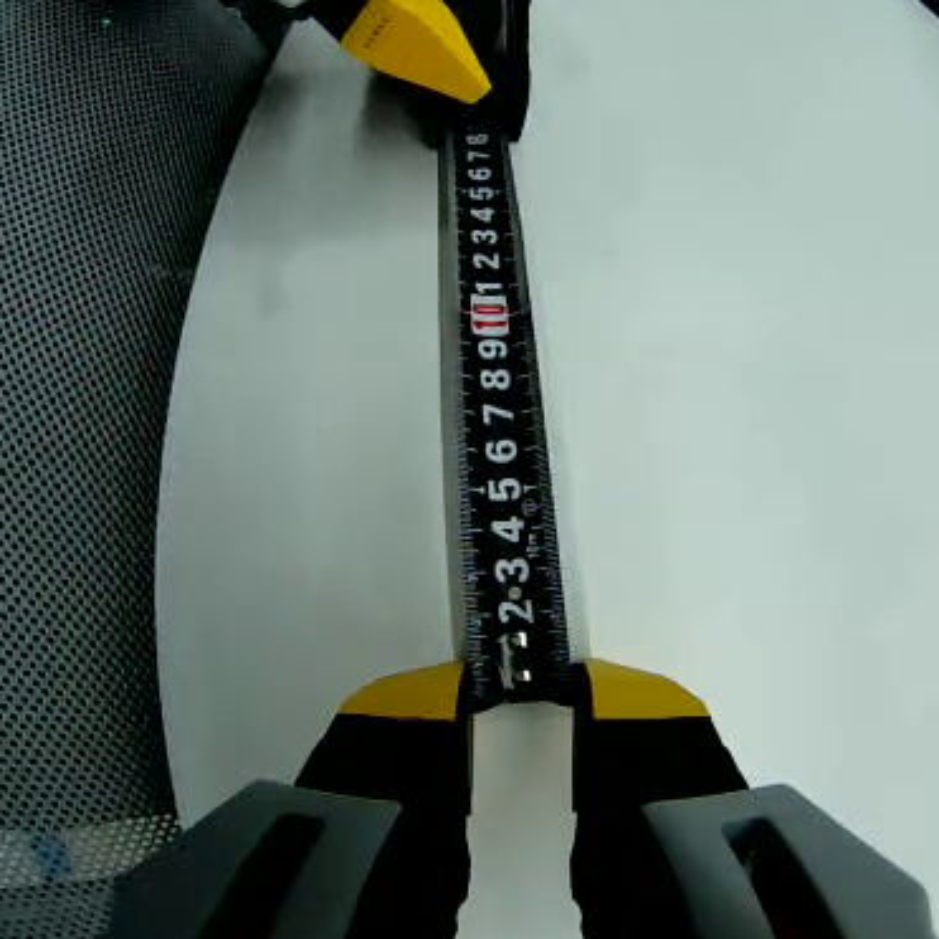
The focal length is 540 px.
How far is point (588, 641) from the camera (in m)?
0.12
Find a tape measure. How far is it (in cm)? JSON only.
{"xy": [515, 634], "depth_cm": 10.7}
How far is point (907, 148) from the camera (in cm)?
20.1
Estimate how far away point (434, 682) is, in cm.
9.0
